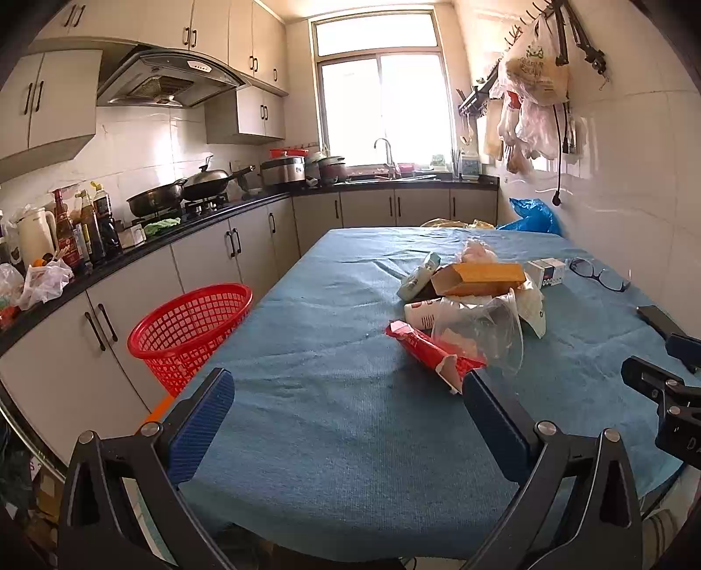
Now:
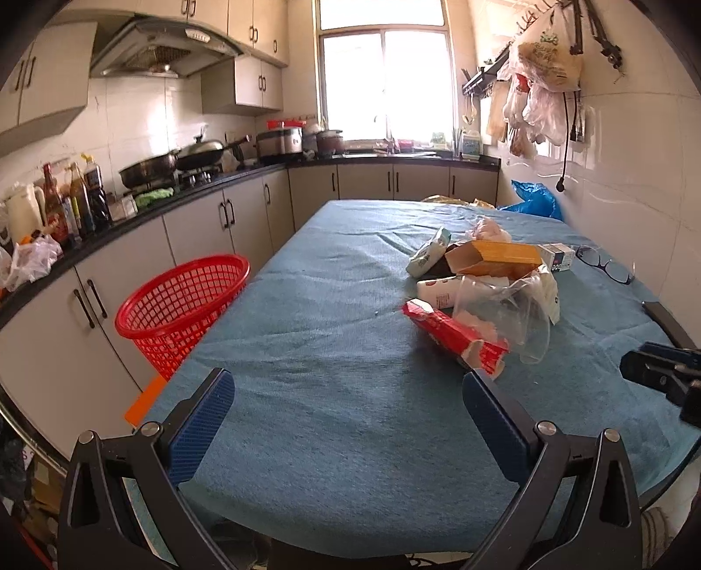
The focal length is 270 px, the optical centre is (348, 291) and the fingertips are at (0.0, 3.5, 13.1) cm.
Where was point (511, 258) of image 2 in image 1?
[492, 278]
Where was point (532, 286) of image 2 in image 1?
[507, 303]
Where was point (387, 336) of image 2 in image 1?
[375, 356]
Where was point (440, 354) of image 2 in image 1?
[424, 370]
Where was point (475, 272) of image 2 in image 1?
[459, 292]
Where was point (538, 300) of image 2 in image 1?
[521, 315]
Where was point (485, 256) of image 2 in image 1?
[465, 278]
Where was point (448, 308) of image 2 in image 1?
[431, 328]
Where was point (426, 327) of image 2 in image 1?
[407, 346]
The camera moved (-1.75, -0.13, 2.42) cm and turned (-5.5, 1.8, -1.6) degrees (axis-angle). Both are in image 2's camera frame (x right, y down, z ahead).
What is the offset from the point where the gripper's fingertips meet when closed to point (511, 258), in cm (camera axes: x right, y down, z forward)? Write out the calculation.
In image 1: (492, 278)
Lens distortion: too large to triangulate
Estimated depth: about 22.7 cm
Right of the camera: about 15.8 cm
Down from the camera: about -3.2 cm
Offset = (right, down, depth) - fingertips = (15.8, -3.2, 22.7) - (0.0, 3.5, 13.1) = (15.8, -6.7, 9.6) cm
If I closed now, would that point be between the fingertips? no
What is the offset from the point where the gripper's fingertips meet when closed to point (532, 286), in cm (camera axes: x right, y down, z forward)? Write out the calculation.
In image 1: (507, 303)
Lens distortion: too large to triangulate
Estimated depth: about 18.1 cm
Right of the camera: about 14.8 cm
Down from the camera: about -0.3 cm
Offset = (right, down, depth) - fingertips = (14.8, -0.3, 18.1) - (0.0, 3.5, 13.1) = (14.8, -3.8, 5.0) cm
If I closed now, would that point be between the fingertips? no
